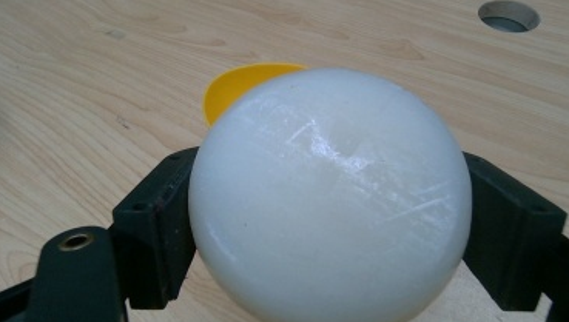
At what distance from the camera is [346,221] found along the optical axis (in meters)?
0.07

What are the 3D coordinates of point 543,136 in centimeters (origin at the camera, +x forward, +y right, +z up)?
(21.9, 17.4, 1.7)

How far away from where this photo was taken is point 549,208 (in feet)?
0.22

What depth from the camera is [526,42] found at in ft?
0.89

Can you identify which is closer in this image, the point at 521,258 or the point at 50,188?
the point at 521,258

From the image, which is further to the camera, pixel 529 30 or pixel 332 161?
pixel 529 30

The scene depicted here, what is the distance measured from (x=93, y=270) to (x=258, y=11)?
32.1 cm

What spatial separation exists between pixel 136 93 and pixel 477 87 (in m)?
0.27

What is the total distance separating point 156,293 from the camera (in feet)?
0.23

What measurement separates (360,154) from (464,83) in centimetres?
22.7

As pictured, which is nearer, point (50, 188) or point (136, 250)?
point (136, 250)

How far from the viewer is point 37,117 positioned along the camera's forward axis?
0.911ft

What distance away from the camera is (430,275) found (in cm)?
6.6

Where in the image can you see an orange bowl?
[244, 83]

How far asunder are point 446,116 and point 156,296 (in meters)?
0.23

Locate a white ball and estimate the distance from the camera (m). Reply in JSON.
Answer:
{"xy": [327, 204], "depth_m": 0.068}

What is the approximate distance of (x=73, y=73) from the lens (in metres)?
0.30

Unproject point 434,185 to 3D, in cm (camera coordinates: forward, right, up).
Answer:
(7.0, 3.1, -0.5)

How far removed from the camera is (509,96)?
241 mm
